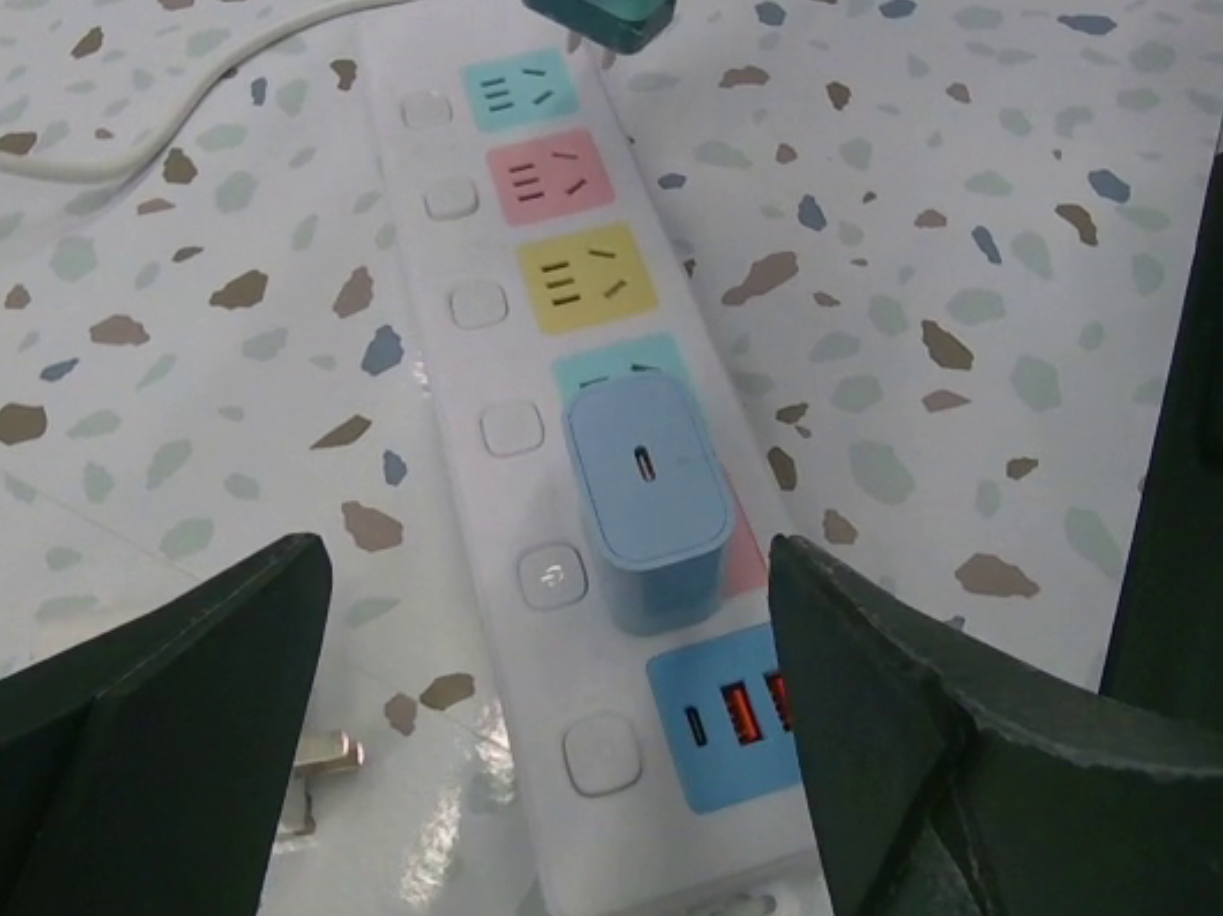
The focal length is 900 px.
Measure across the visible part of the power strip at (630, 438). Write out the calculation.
True size ≈ 7.6 cm
Endpoints: (450, 479), (743, 414)
Size in the image = √((743 - 450)² + (479 - 414)²) = 300 px
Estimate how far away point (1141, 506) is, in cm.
24.4
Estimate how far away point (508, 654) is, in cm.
20.2
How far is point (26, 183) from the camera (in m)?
0.326
